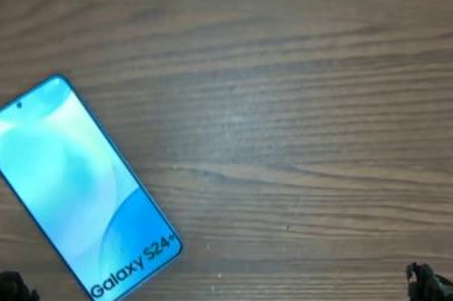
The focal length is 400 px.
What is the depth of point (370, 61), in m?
0.334
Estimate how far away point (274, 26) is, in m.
0.323
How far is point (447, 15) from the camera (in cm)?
34.8
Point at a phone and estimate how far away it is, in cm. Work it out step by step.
Pixel: (52, 151)
Edge pixels: (14, 99), (145, 279)
Span in the image = sqrt((145 - 14)^2 + (279 - 99)^2) = 223 px
Actual span ≈ 15.6 cm
Distance from the camera = focal length * actual span / span in the image = 400 * 15.6 / 223 = 28.0 cm
